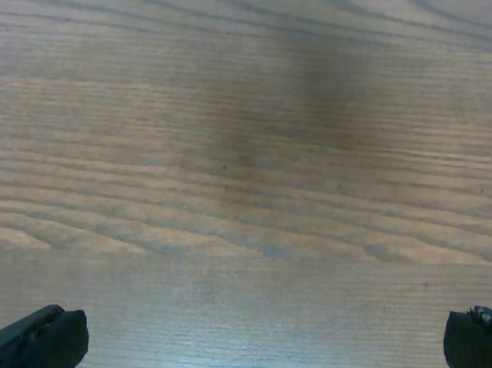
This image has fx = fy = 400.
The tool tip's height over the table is 8 inches.
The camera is 12 inches above the table.
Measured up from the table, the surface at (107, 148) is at 0 inches.
